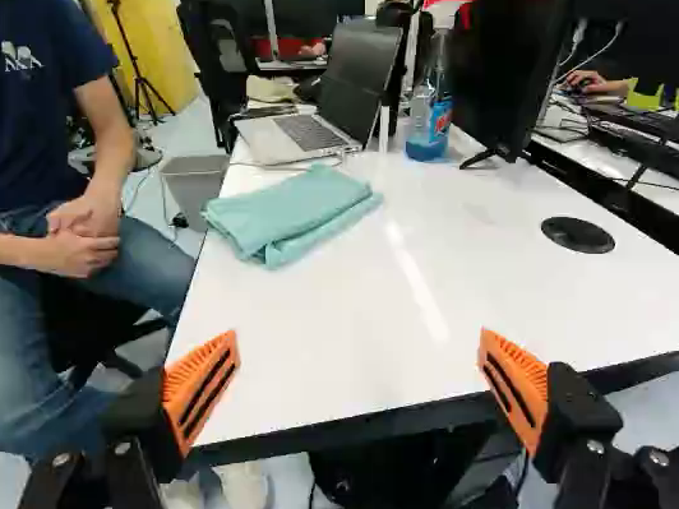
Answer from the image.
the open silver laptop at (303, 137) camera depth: 28.3 in
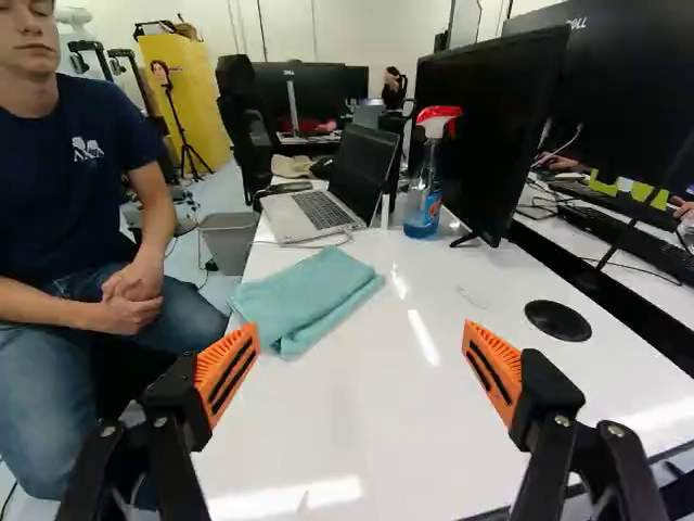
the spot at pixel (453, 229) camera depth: 26.2 in
